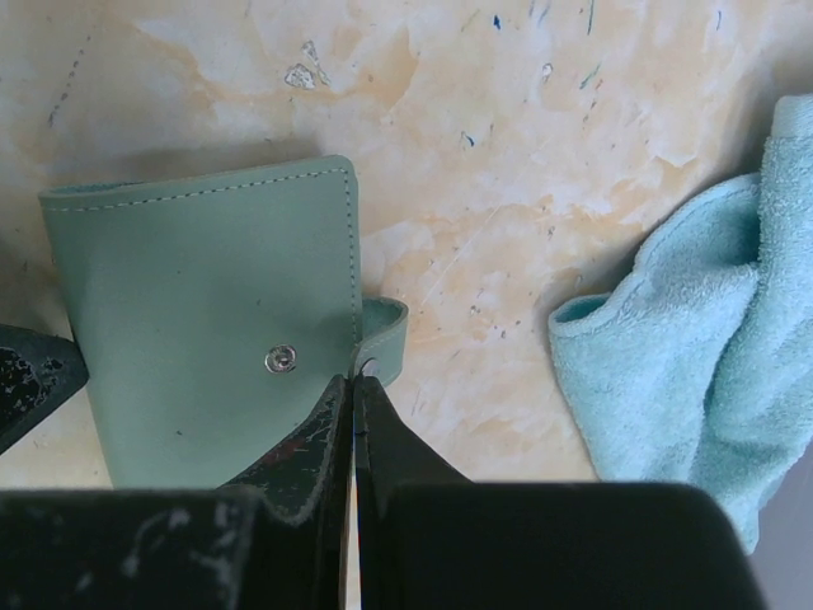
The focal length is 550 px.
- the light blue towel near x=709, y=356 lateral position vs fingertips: 16.3 centimetres to the right
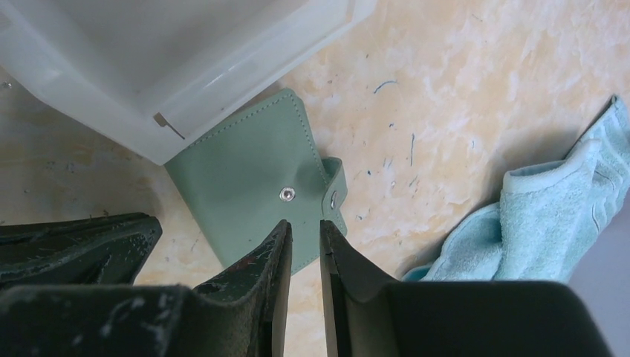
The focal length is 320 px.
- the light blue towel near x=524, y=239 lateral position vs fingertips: 19.0 centimetres to the right
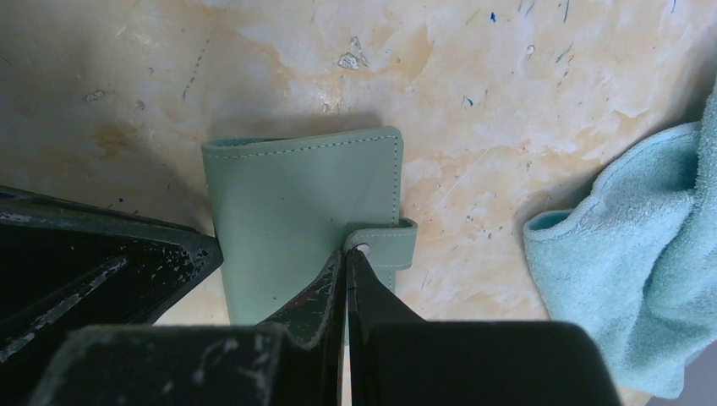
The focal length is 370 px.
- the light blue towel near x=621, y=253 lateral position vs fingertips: 15.7 centimetres to the right
